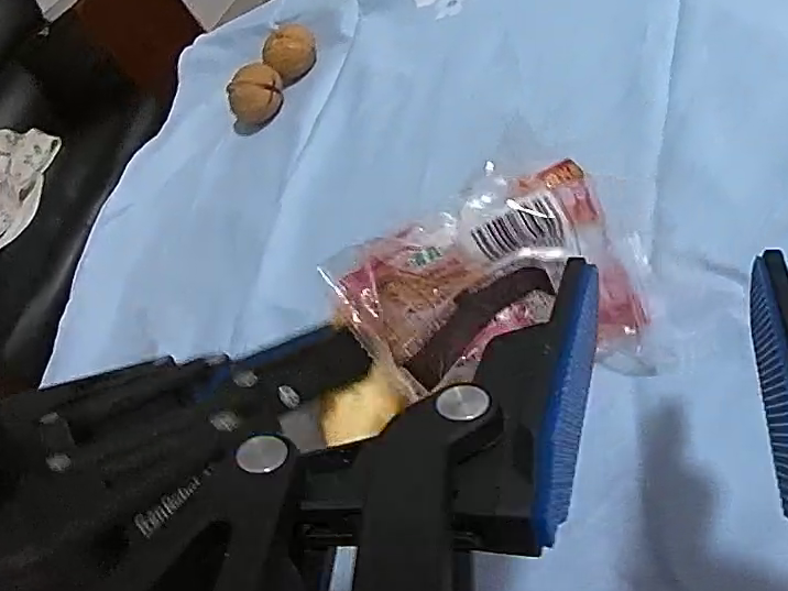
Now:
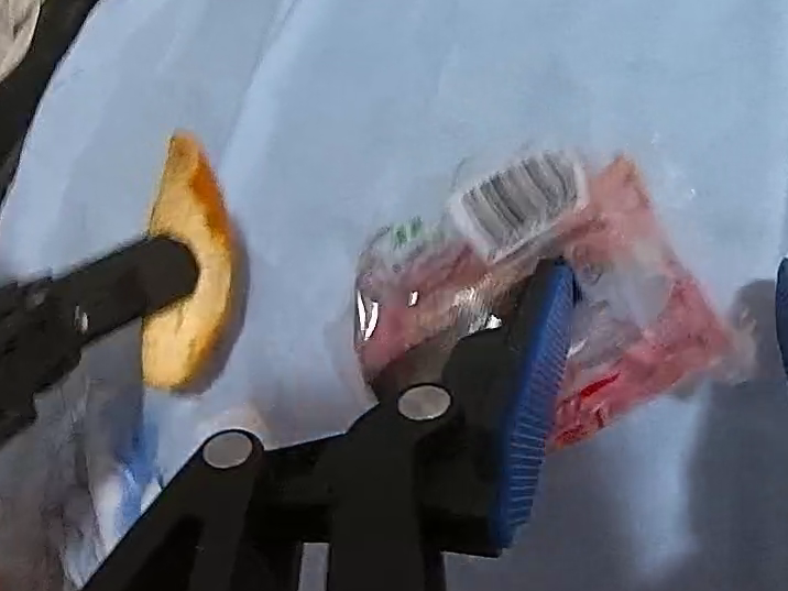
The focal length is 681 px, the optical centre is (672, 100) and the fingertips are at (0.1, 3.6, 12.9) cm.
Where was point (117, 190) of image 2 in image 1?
[173, 296]
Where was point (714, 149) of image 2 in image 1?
[606, 189]
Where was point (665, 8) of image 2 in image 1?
[573, 109]
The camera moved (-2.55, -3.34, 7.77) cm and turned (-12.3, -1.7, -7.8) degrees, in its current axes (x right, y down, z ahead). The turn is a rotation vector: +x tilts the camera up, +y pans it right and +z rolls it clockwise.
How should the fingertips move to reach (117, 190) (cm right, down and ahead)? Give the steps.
In image 1: (173, 296)
Lens distortion: too large to triangulate
Depth ≈ 21.1 cm
Right of the camera ≈ -23.2 cm
Down from the camera ≈ 3.8 cm
From the fingertips = (right, down, depth) − fingertips = (-23.2, 3.8, 21.1) − (0.1, 3.6, 12.9) = (-23.3, 0.2, 8.2) cm
Between the fingers? no
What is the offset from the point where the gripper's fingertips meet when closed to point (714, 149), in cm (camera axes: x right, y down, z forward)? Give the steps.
In image 1: (606, 189)
Lens distortion: small
Corrected for the turn = (606, 189) rotated by (12.3, 1.7, 7.8) degrees = (625, 34)
Disparity in y = 34 − 149 = -115 px
Pixels from centre = 34 − 100 = -66 px
Depth = (focal length × move down − pixels from centre × move ahead) / disparity = (681 × (-3.34) − (-66) × 7.77) / (-115) = (-2274.54 − (-512.82)) / (-115) = -1761.72 / (-115) = 15.3 cm
Right of the camera = (x − centre x) × depth / focal length = (714 − 672) × 15.3 / 681 = 0.9 cm
Down from the camera = (y − centre y) × depth / focal length = (149 − 100) × 15.3 / 681 = 1.1 cm
From the fingertips = (right, down, depth) − fingertips = (0.9, 1.1, 15.3) − (0.1, 3.6, 12.9) = (0.8, -2.5, 2.4) cm
Between the fingers? no
